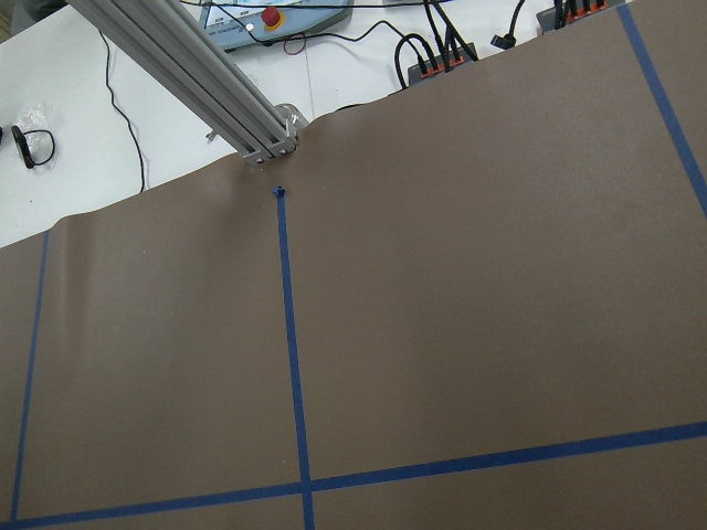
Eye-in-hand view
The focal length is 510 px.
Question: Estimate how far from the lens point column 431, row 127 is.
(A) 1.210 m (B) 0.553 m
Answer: (B) 0.553 m

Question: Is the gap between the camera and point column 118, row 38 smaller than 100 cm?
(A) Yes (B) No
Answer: (A) Yes

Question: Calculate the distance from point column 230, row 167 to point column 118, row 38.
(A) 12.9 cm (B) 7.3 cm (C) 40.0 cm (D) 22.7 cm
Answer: (D) 22.7 cm

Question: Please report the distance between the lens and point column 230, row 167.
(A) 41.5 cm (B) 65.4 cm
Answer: (B) 65.4 cm

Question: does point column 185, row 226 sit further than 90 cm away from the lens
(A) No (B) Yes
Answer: (A) No

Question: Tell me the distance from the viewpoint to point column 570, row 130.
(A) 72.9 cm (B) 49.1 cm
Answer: (B) 49.1 cm

